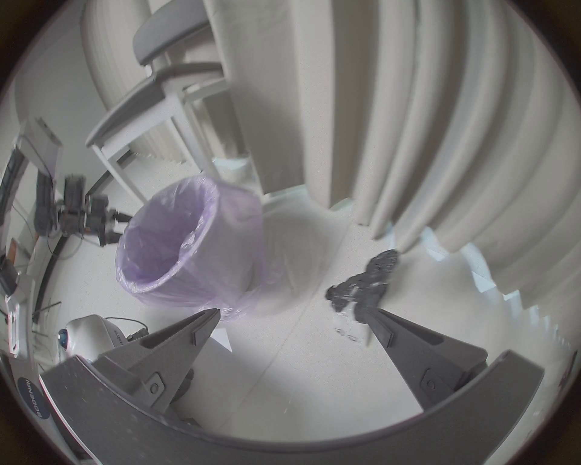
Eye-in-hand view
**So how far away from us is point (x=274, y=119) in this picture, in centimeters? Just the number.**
33.9

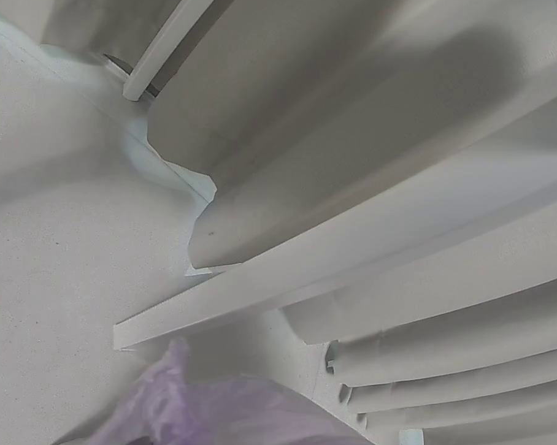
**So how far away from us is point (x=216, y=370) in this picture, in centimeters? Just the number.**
36.1

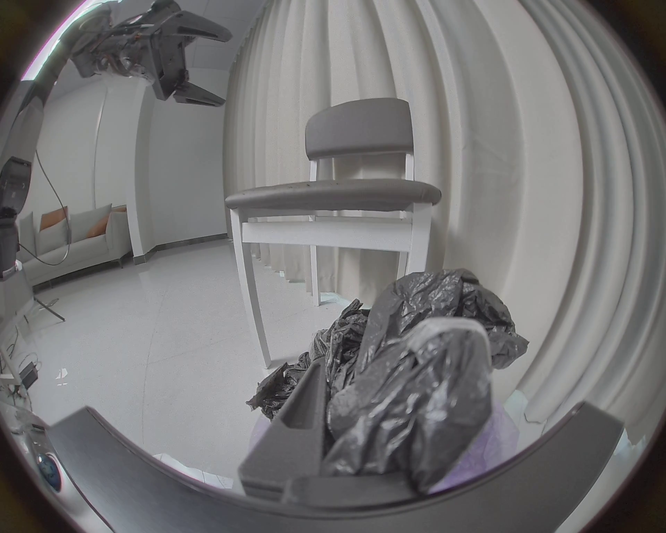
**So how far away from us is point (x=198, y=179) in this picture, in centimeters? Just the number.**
211.7

